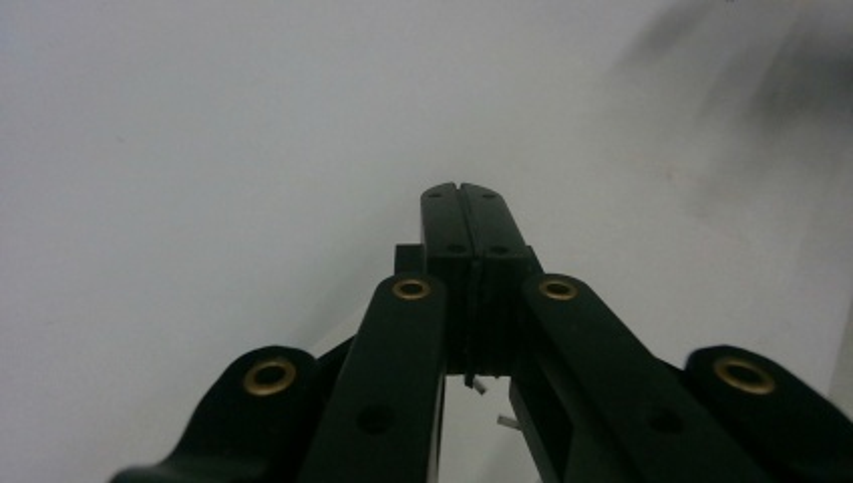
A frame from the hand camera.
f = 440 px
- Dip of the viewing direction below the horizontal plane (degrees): 61 degrees
